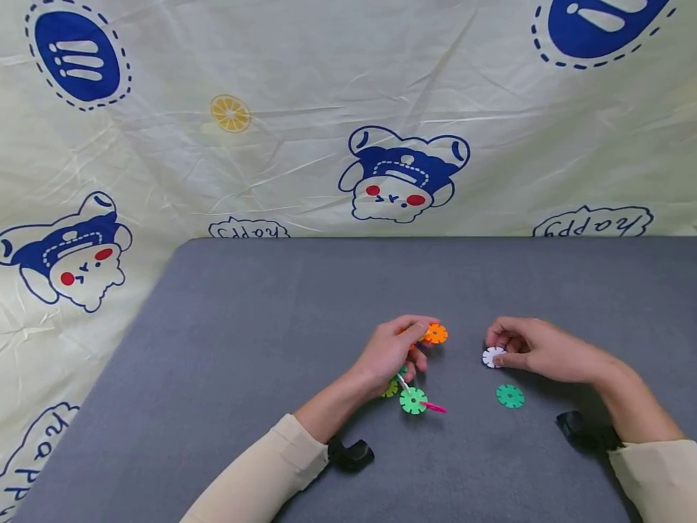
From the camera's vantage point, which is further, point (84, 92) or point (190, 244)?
point (190, 244)

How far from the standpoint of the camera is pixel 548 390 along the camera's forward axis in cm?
48.1

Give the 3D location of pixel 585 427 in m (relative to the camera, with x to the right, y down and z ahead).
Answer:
(0.267, 0.208, 0.419)

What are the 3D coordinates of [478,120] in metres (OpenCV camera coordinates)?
(0.173, -0.210, 0.487)

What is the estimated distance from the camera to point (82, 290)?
0.539m

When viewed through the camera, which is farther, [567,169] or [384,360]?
[567,169]

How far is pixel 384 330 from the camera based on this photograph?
0.463 m

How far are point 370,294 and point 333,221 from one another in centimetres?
17.8

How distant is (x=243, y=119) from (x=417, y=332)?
42.1cm

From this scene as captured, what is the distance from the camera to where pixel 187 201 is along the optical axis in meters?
0.676

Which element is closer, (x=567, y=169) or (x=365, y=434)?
(x=365, y=434)

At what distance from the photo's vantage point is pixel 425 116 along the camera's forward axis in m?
0.501

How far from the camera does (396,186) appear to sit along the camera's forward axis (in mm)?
595

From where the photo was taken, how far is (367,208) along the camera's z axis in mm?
642

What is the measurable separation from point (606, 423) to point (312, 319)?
39.8cm

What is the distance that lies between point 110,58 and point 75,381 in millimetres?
517

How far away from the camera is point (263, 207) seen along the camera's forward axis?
0.678 metres

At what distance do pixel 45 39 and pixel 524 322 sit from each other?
71.7 cm

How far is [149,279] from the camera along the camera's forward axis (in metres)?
0.680

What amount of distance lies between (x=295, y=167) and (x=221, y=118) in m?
0.139

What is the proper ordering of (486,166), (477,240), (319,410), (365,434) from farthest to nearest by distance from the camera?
1. (477,240)
2. (486,166)
3. (365,434)
4. (319,410)

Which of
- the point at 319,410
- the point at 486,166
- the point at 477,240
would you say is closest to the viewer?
the point at 319,410

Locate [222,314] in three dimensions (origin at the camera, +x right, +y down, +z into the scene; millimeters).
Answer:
(-224, 104, 612)
